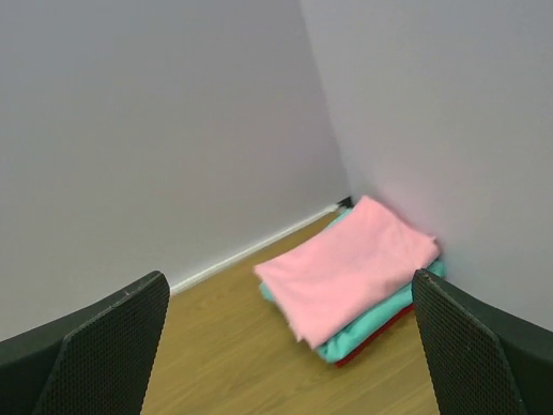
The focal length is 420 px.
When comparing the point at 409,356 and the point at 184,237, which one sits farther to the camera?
the point at 184,237

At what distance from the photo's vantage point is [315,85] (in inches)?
27.88

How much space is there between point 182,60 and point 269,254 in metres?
0.37

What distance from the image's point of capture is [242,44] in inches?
24.88

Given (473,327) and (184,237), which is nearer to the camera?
(473,327)

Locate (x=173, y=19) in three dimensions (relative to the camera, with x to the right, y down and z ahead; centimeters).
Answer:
(-13.8, -25.4, 58.5)

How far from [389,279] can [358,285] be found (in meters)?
0.04

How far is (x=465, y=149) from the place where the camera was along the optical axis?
1.385ft

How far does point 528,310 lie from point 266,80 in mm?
490

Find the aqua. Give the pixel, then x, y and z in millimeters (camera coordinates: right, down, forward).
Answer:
(370,323), at (127, 156, 551)

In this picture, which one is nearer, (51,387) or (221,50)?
(51,387)

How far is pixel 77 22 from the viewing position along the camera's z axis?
55.0cm

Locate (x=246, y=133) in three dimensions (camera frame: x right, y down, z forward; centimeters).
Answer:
(-4.9, -12.3, 71.1)

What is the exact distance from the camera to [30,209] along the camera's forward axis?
25.52 inches

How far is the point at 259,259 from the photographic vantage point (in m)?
0.79

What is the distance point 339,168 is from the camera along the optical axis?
32.28 inches

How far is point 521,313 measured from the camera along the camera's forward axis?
455 millimetres

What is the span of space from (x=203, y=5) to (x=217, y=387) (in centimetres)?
53.8
